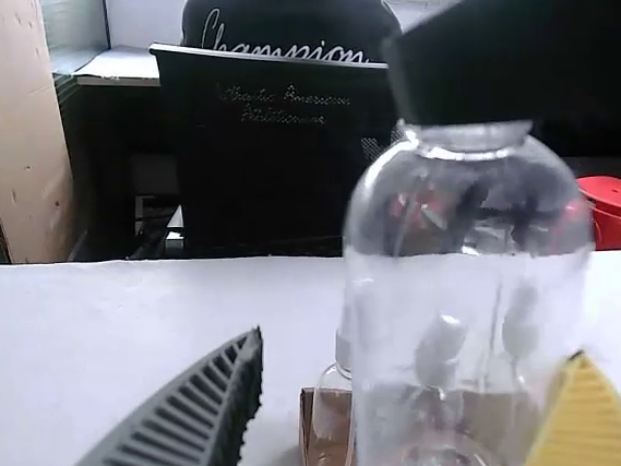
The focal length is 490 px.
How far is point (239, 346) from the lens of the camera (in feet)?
0.38

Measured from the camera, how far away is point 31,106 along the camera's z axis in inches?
45.53

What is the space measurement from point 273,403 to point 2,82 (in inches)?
39.47

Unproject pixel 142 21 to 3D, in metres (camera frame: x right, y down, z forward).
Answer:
(-0.654, -0.823, 1.913)

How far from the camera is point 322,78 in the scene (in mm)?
585

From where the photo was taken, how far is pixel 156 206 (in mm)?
1990

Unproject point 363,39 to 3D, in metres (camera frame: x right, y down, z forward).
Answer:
(0.097, -0.352, 0.903)

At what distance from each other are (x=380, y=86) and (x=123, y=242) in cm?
150.5

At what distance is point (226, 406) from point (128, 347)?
14.22 inches

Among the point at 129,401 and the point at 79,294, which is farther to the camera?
the point at 79,294

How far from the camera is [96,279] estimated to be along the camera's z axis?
506 mm

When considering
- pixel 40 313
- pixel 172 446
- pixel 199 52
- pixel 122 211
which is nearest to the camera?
pixel 172 446

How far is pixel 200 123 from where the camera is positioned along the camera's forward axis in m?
0.61

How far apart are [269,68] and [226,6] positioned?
0.40m

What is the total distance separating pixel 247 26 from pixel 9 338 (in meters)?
0.66

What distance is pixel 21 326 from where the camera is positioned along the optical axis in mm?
436

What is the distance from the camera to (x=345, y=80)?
1.942 ft

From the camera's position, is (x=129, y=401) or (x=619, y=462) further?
(x=129, y=401)

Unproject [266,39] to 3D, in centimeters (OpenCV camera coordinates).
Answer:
(-7.8, -34.5, 88.0)

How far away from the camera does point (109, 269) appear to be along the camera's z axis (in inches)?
20.58

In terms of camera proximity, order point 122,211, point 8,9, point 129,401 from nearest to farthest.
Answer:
1. point 129,401
2. point 8,9
3. point 122,211

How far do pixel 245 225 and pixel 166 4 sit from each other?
1.52 m

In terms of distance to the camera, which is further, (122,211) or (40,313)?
(122,211)
